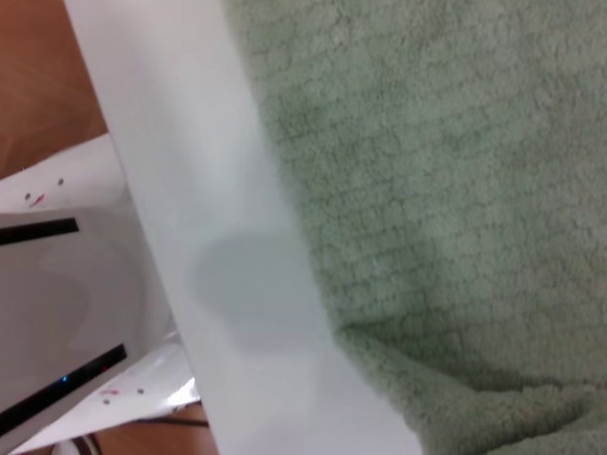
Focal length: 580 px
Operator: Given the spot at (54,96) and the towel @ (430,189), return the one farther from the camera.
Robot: spot at (54,96)
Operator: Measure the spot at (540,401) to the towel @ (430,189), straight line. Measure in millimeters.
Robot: 83
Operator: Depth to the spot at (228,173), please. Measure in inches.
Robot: 9.0
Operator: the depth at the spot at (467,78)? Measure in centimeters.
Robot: 20.3
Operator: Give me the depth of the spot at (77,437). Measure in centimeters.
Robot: 99.7
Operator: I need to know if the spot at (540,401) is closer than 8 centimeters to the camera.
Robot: no
